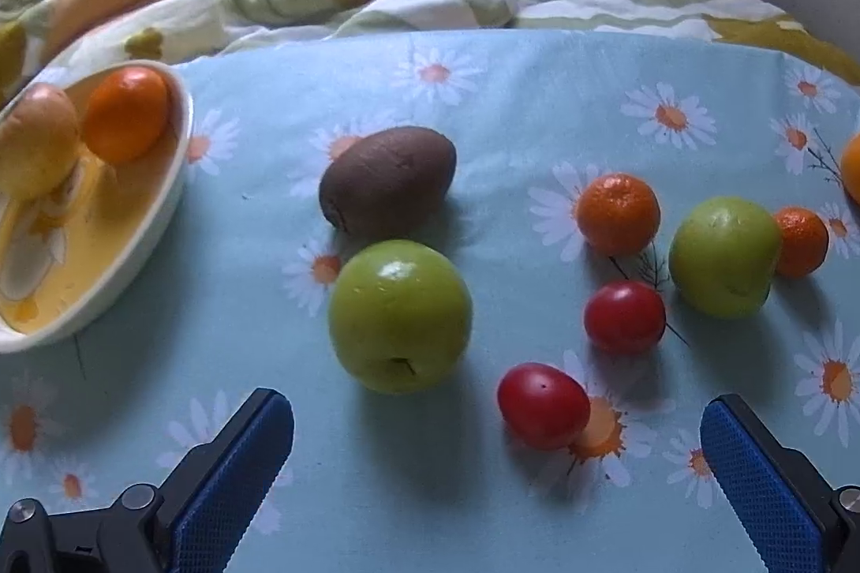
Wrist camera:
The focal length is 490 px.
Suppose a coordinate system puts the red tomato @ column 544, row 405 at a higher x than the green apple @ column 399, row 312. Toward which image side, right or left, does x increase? right
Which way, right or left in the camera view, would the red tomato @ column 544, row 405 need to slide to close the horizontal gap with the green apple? left
